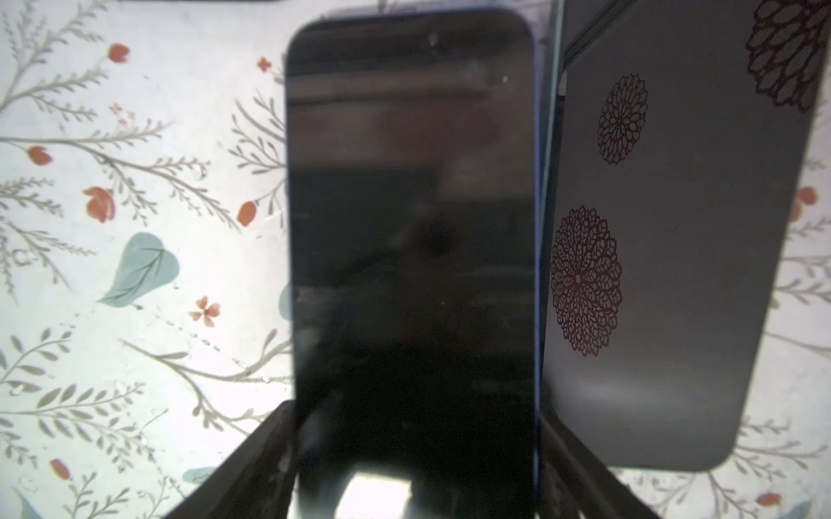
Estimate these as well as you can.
How far must the jaws travel forward to reach the level of the blue-edged phone at column 412, row 202?
0.018 m
Point the gripper at the blue-edged phone at column 412, row 202: going by the camera picture, up or down?
A. down B. up
B
